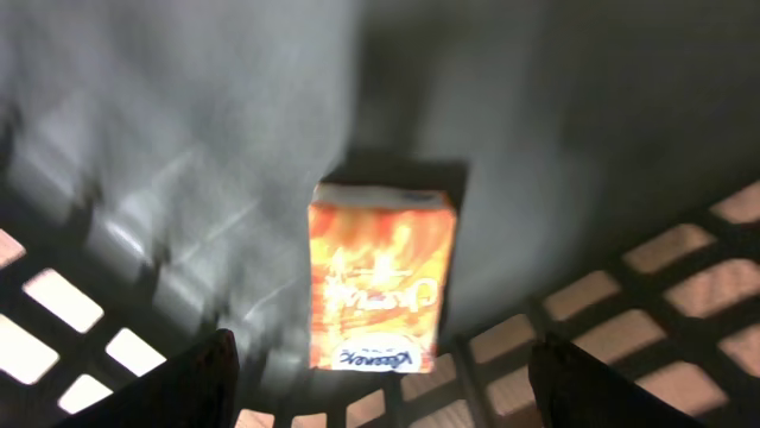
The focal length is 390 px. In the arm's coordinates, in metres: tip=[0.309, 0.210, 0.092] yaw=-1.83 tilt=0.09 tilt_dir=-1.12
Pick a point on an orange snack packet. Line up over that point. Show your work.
Orange snack packet: at (381, 227)
Spot straight below the gripper: (370, 258)
Gap right in the image: about 0.004 m
Gap up in the image: about 0.011 m
Image right, in the arm's axes = (cos(yaw), sin(yaw)) = (cos(-1.83), sin(-1.83)) = (-0.256, -0.967)
Image up, in the arm's axes = (-sin(yaw), cos(yaw)) = (0.967, -0.256)
Move = gap right * image right + gap up * image up = 0.004 * (-0.256, -0.967) + 0.011 * (0.967, -0.256) = (0.010, -0.007) m
New position = tip + move = (0.309, 0.210) + (0.010, -0.007) = (0.319, 0.203) m
Distance to move = sqrt(0.010^2 + (-0.007)^2) = 0.012 m
Lined up already (within 0.02 m)? 0.012 < 0.02, so yes
